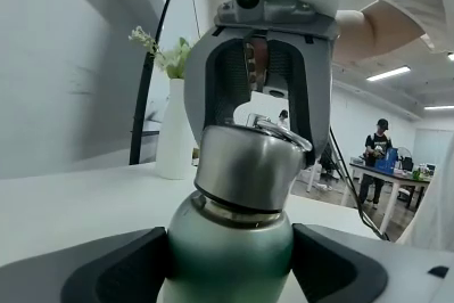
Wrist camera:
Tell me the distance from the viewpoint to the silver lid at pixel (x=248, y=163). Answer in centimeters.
7.8 cm.

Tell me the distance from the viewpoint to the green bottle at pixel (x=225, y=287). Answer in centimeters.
7.5 cm.

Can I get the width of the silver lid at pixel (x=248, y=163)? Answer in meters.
0.051 m.

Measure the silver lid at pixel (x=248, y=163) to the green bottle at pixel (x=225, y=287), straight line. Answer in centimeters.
6.9 cm.

